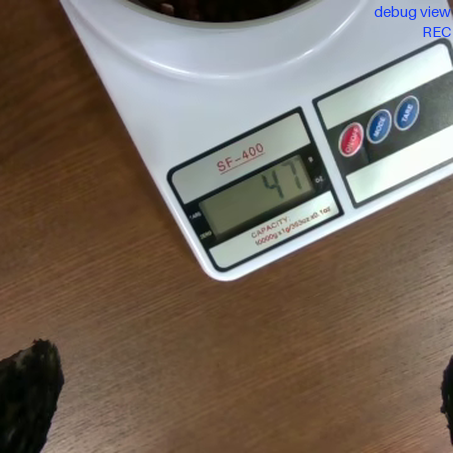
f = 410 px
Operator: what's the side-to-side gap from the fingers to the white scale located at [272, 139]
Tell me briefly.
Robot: For the white scale located at [272, 139]: 0.006 metres to the right.
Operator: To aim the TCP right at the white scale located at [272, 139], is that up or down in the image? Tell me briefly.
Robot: That's a move up.
